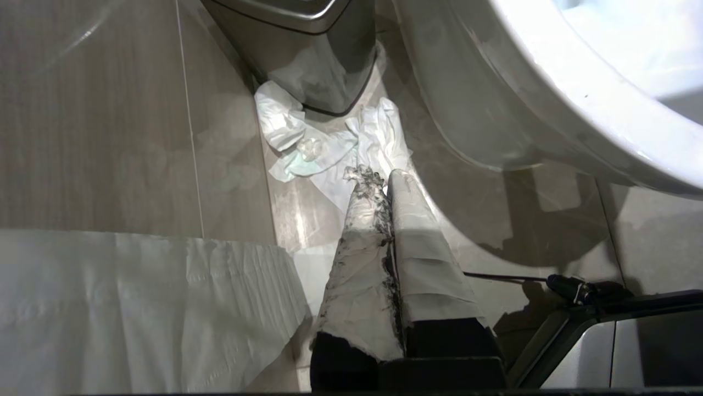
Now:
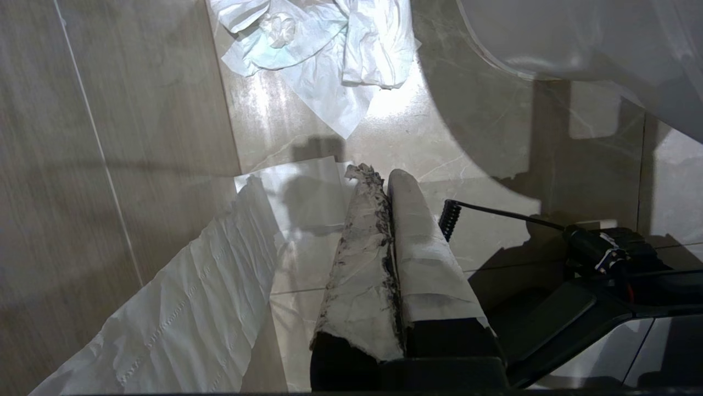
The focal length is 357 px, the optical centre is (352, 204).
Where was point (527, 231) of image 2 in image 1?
[525, 296]
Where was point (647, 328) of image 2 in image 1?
[613, 329]
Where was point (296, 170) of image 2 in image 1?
[323, 251]
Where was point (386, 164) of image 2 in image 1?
hidden
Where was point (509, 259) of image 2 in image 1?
[515, 323]
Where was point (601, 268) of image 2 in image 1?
[578, 301]
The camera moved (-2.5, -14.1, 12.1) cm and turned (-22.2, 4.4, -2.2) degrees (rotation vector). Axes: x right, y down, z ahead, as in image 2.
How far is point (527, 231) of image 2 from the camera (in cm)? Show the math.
Match in image 1: (525, 296)
Lens distortion: small
Corrected for the turn = (525, 296) rotated by (22.2, -4.4, 2.2) degrees = (487, 160)
Parallax in y = 160 - 231 = -71 px
Pixels from centre = 160 - 204 = -44 px
Depth = (focal length * move down - pixels from centre * move ahead) / parallax = (357 * (-14.1) - (-44) * 12.1) / (-71) = (-5033.7 - (-532.4)) / (-71) = -4501.3 / (-71) = 63.4 cm
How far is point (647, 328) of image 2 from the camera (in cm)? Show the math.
Match in image 1: (613, 329)
Lens distortion: small
Corrected for the turn = (613, 329) rotated by (22.2, -4.4, 2.2) degrees = (558, 192)
Parallax in y = 192 - 328 = -136 px
Pixels from centre = 192 - 204 = -12 px
Depth = (focal length * move down - pixels from centre * move ahead) / parallax = (357 * (-14.1) - (-12) * 12.1) / (-136) = (-5033.7 - (-145.2)) / (-136) = -4888.5 / (-136) = 35.9 cm
